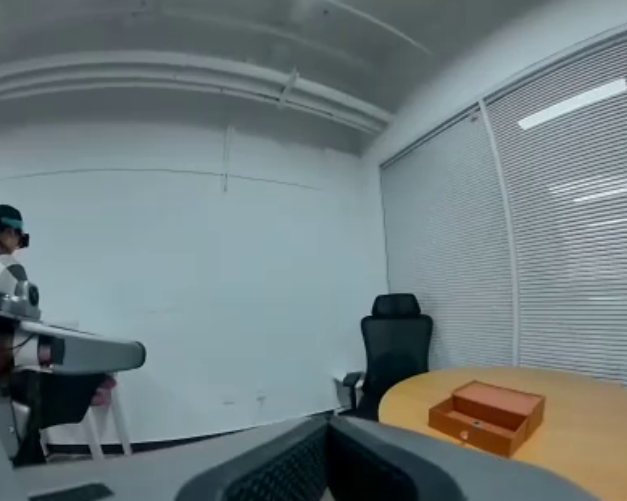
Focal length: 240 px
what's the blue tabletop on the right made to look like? The tabletop isn't blue, it's a yellowish light wood colour.
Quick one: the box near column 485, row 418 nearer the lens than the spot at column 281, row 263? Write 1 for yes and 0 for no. 1
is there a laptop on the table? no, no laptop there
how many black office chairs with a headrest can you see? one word One
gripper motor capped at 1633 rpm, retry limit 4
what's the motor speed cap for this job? 1633 rpm
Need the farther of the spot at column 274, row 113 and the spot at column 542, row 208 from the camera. the spot at column 274, row 113
